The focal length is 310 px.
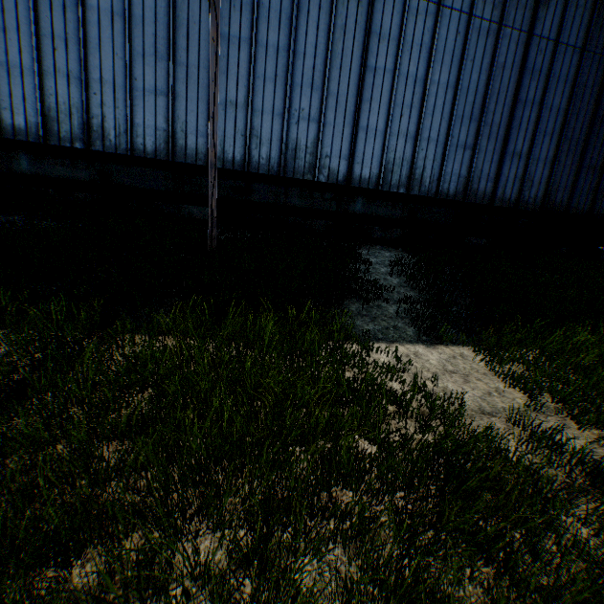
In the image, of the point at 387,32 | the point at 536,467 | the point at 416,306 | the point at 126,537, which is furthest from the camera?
the point at 387,32

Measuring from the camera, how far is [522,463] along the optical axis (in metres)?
3.50

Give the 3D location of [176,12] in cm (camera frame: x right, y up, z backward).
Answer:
(-446, 1028, -1084)

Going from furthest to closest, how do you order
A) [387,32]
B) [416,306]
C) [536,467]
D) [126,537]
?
[387,32]
[416,306]
[536,467]
[126,537]

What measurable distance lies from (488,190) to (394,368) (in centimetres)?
1335

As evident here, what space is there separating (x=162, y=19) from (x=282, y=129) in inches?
213

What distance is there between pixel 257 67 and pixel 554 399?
45.2 ft

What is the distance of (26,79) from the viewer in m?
10.5

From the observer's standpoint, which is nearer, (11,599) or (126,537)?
(11,599)

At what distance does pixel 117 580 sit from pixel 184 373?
207 centimetres

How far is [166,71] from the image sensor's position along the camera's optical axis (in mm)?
11186

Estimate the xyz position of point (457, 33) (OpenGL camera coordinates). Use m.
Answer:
(6.40, 11.08, -12.62)

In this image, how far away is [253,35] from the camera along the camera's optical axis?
11297 mm

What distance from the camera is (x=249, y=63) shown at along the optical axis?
38.0ft

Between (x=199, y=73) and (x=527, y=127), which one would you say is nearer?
(x=199, y=73)

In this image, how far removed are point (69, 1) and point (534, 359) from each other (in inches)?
674

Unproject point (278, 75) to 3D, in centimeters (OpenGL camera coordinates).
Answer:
(-93, 879, -1184)

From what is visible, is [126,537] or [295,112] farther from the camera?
[295,112]

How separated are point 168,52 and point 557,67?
54.2ft

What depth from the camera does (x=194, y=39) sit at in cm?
1112

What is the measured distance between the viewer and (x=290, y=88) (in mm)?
12028

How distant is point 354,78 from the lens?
40.5ft

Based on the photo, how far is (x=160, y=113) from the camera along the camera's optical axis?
11.5 metres
